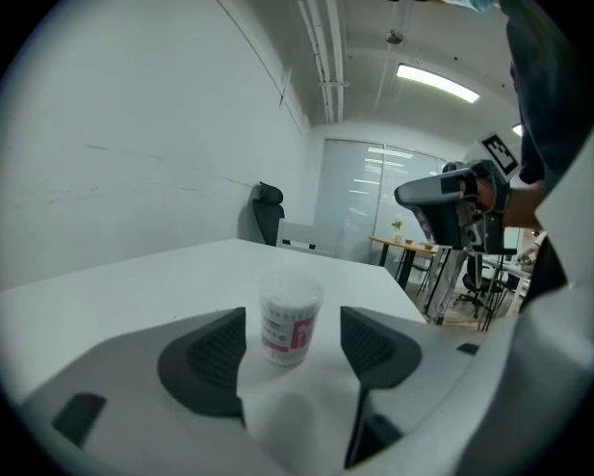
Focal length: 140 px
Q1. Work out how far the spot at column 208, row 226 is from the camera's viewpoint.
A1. 0.749 m

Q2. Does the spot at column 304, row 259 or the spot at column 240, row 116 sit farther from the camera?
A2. The spot at column 240, row 116

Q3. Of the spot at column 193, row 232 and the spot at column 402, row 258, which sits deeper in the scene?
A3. The spot at column 402, row 258

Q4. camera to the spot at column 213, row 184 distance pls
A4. 0.720 m

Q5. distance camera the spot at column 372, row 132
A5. 2.096 m

